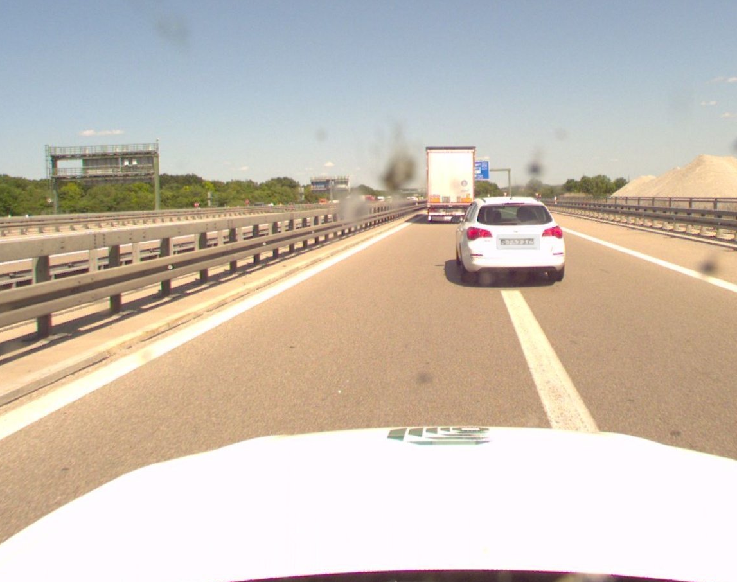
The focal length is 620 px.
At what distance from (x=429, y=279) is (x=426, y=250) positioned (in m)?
5.93

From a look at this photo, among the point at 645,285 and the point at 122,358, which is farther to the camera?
the point at 645,285

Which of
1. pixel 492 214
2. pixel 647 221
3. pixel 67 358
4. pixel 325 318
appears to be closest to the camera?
pixel 67 358

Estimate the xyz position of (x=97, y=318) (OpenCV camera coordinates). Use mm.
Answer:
(-3230, 287, 8077)

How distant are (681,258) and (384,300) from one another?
8.09 metres

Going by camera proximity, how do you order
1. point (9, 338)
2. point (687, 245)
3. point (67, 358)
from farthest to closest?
point (687, 245), point (9, 338), point (67, 358)

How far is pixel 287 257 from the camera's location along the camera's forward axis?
15.0m

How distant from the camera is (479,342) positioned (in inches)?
257

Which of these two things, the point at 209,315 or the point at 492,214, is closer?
the point at 209,315

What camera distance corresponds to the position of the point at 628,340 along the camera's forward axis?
627 cm

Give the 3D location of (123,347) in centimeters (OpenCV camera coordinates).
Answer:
(-246, 52, 680)

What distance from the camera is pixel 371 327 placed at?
7.44 m

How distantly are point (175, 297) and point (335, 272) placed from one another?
156 inches

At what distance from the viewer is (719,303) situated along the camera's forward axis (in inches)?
320

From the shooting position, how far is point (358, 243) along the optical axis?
64.7 ft

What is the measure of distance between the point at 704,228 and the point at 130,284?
60.0ft

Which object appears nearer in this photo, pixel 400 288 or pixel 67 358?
pixel 67 358

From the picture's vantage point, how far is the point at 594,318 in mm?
7528

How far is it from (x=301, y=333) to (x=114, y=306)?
2.66 meters

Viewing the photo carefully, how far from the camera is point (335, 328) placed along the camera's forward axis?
740cm

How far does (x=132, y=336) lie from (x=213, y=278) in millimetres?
4592

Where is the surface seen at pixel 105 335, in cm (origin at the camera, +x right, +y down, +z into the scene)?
(-276, 42, 711)

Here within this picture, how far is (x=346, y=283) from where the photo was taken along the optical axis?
36.0 feet
